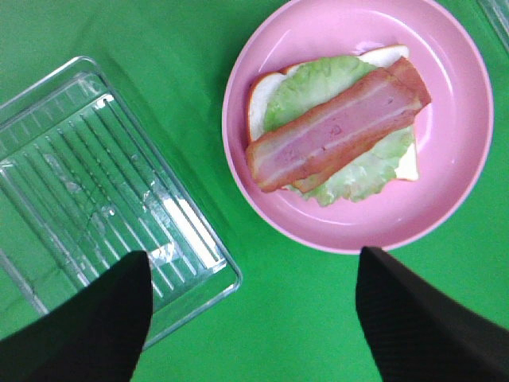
Input: Sideways move to line up with the plate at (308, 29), please. (Unit: metres) Roughly is fine. Tell me briefly.
Output: Best guess: 0.05 m right.
Input: how far ahead of the gripper tips is the plate along its axis
(Unit: metres) Roughly is fine. Tell me briefly.
Output: 0.23 m forward.
